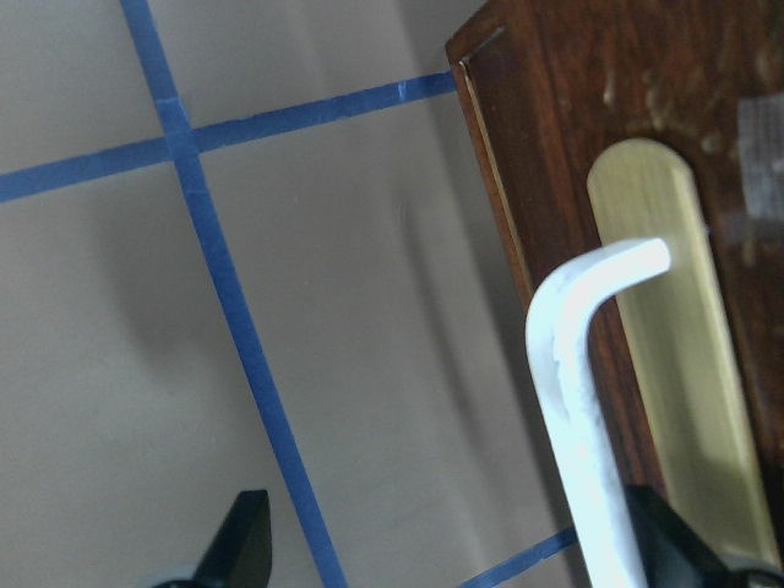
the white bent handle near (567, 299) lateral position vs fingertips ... Right by 0.028 m.
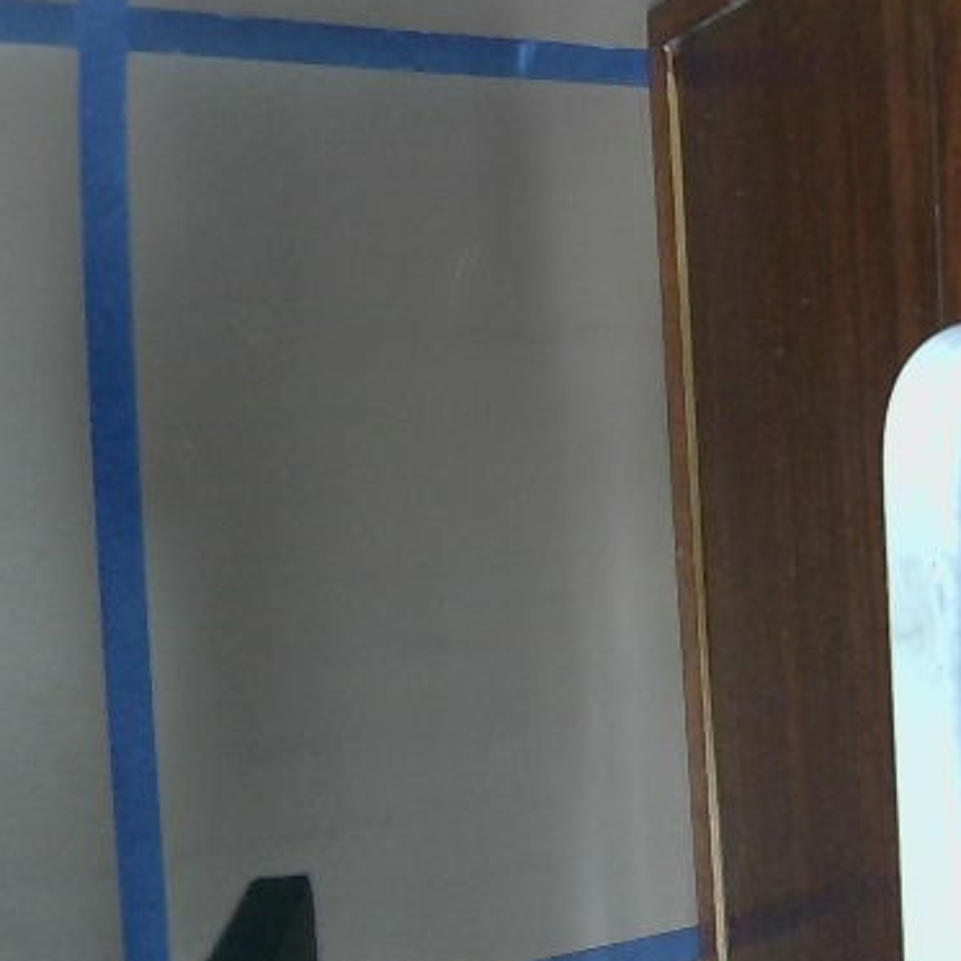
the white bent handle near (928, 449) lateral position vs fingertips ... Right by 0.037 m.
